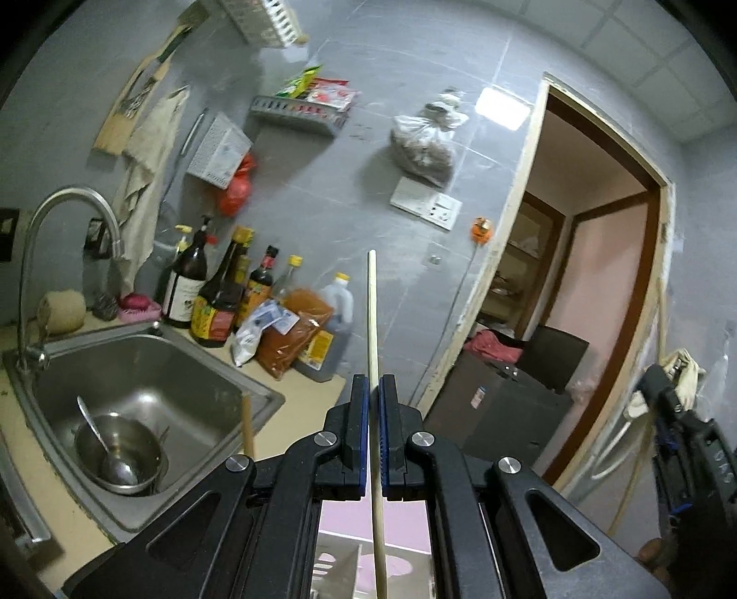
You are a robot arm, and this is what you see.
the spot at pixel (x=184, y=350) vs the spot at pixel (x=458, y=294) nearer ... the spot at pixel (x=184, y=350)
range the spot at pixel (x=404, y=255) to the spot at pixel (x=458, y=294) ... 17 cm
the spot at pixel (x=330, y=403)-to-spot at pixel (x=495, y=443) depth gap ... 53 cm
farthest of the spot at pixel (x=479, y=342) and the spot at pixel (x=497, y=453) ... the spot at pixel (x=479, y=342)
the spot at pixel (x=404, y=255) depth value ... 70 cm
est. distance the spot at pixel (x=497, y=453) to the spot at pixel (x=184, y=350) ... 131 cm
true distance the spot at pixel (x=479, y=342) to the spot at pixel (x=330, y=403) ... 144 cm
